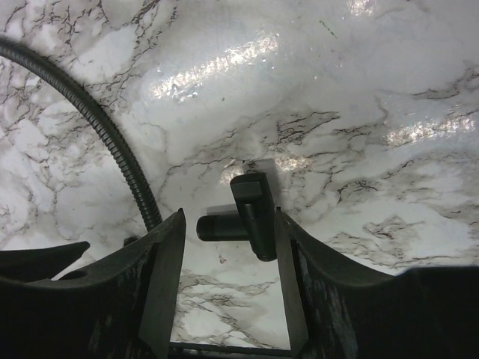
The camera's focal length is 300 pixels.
How far must I translate sideways so my jaws align with the black hose at pixel 13,51? No need to be exact.
Answer: Left by 17 centimeters.
From the fingertips, how far forward (along the gripper axis) is the black hose at pixel 13,51? No need to be exact.
Answer: About 14 centimeters.
